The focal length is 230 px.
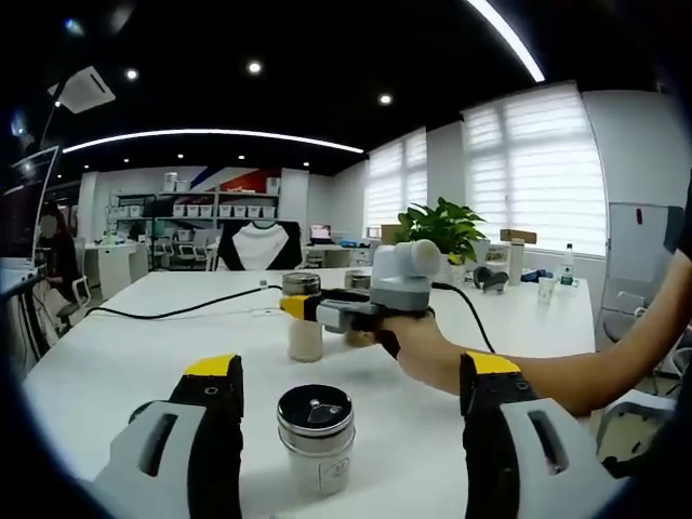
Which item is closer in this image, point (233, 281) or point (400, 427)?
point (400, 427)

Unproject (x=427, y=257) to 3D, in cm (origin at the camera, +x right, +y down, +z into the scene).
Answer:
(7.3, 0.0, 21.4)

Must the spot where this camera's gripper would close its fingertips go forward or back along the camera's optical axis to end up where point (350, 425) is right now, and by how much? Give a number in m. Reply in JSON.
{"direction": "back", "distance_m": 0.025}

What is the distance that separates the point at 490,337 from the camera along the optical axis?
372 mm

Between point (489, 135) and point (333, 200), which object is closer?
point (489, 135)

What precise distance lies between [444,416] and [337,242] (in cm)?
352.6

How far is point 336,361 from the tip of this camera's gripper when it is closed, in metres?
0.210

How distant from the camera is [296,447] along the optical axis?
86 millimetres

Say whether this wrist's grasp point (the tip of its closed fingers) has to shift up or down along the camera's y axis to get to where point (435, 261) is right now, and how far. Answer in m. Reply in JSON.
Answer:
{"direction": "up", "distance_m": 0.047}

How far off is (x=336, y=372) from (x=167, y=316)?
1.209 feet

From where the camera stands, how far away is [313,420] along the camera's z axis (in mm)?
92

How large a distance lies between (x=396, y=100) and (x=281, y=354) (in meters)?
3.504

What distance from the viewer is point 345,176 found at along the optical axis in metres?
5.167

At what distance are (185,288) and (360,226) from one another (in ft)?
13.649

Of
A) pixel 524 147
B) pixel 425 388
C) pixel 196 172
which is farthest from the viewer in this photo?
pixel 196 172

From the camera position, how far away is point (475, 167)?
2.300 meters

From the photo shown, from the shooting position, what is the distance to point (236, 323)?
1.311 feet

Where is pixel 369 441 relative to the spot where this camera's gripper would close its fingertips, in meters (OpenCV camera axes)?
(0.017, 0.118, 0.033)

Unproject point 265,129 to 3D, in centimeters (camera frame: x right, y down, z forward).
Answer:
(-164.9, -240.8, 355.3)

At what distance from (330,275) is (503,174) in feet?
7.307

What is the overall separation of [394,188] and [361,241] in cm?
128.8

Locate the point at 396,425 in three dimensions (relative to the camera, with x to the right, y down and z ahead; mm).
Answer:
(43, 167, 178)

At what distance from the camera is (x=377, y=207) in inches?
162.26

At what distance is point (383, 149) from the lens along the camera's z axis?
3928mm

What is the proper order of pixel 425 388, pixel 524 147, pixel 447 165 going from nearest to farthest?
pixel 425 388 → pixel 524 147 → pixel 447 165

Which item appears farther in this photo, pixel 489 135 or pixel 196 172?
pixel 196 172

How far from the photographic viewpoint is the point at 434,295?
0.726 metres
